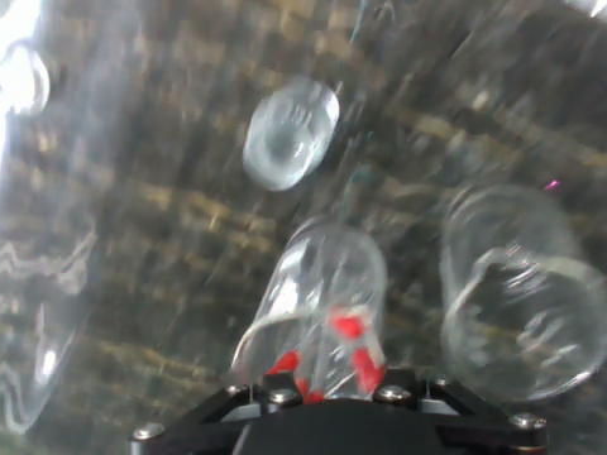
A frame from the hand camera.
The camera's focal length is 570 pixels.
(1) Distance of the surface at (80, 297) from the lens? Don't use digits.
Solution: forty-six centimetres
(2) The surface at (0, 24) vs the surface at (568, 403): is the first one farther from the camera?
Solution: no
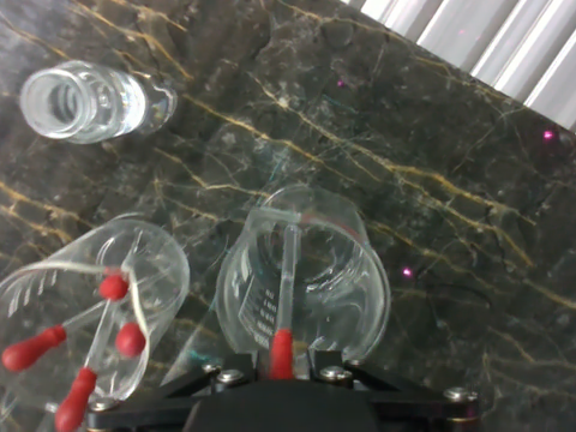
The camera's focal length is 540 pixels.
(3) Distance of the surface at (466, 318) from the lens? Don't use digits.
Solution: thirty-seven centimetres
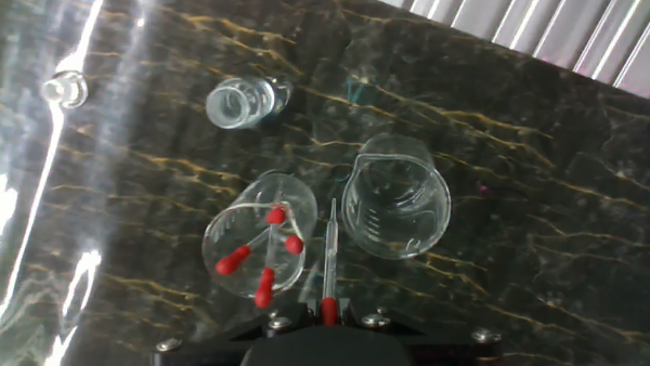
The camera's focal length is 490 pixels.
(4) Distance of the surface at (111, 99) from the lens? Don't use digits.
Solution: forty-nine centimetres
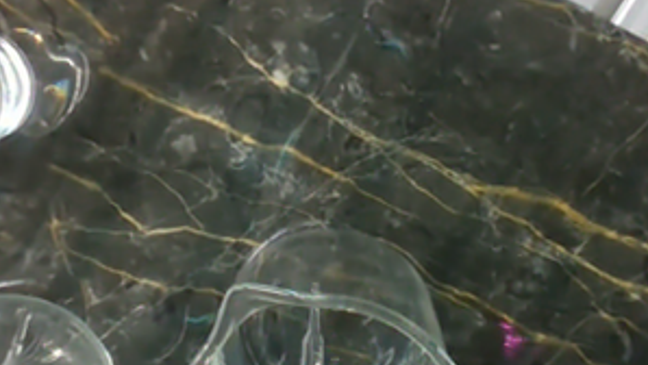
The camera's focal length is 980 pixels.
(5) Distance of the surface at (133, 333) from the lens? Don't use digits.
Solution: thirty-seven centimetres
